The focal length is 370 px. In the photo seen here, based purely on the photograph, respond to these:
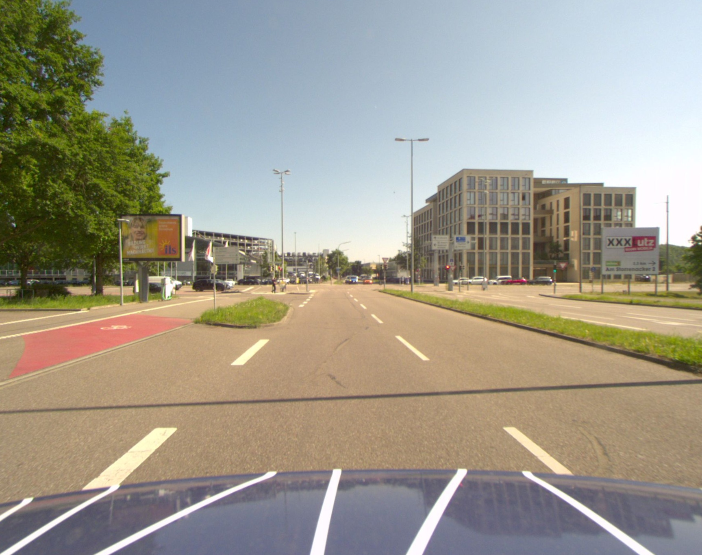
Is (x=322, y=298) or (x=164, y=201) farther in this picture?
(x=164, y=201)

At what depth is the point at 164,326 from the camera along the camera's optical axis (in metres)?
13.3

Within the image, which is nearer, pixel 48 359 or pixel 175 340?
pixel 48 359

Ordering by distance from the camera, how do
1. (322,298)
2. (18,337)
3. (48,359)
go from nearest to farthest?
(48,359), (18,337), (322,298)

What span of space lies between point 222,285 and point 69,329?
36.6 m

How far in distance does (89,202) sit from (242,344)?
20.6m

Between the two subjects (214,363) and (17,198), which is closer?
(214,363)

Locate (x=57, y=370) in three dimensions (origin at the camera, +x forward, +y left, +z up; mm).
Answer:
(7041, 5803, -1844)

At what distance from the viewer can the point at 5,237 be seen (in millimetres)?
21286

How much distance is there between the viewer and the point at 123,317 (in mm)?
15544

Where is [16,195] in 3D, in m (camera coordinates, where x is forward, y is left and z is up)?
(21.68, 20.24, 4.91)

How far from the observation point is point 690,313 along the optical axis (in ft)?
61.7

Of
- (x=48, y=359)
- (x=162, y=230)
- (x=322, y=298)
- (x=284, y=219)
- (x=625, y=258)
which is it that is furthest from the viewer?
(x=284, y=219)

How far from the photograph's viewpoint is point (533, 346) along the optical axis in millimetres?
8586

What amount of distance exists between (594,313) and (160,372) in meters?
19.0

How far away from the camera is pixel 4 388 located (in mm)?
5870

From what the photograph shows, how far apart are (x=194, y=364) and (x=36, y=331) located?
25.6ft

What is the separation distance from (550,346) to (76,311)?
18.5 m

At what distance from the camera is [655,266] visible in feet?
113

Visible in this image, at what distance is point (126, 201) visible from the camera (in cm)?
2291

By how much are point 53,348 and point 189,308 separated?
1025cm

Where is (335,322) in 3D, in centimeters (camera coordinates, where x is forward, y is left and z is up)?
(1415, 64, -176)

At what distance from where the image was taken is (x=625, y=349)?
289 inches
